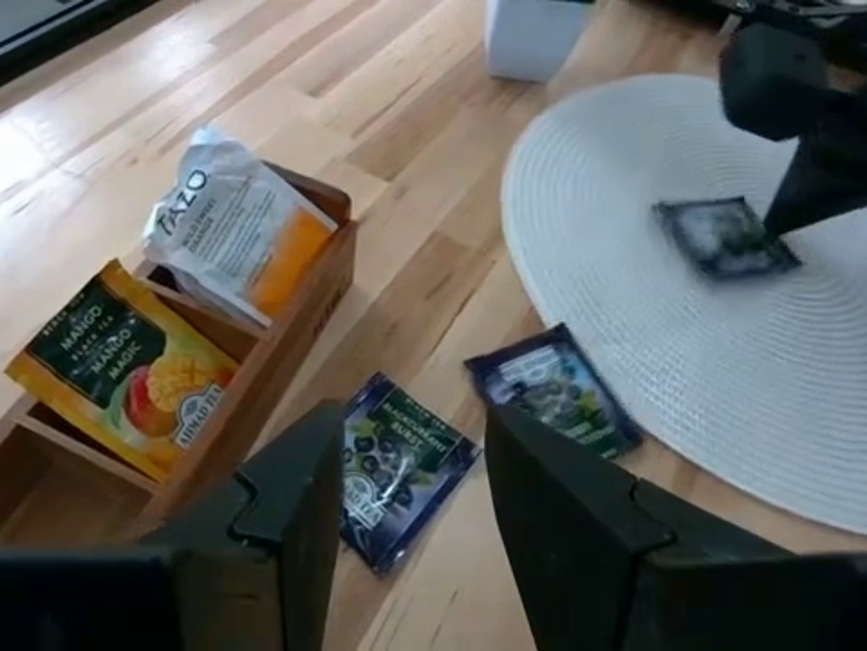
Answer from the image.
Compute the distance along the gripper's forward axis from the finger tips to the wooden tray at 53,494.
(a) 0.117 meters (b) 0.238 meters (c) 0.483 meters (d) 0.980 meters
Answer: a
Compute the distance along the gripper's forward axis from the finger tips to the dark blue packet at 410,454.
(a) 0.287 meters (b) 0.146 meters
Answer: b
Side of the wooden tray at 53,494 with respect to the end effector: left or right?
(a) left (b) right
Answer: a
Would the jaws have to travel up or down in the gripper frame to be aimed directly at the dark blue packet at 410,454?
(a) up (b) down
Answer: b
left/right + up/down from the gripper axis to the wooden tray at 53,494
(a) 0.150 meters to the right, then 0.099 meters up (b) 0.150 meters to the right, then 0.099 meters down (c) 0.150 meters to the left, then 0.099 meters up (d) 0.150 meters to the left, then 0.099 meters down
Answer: d
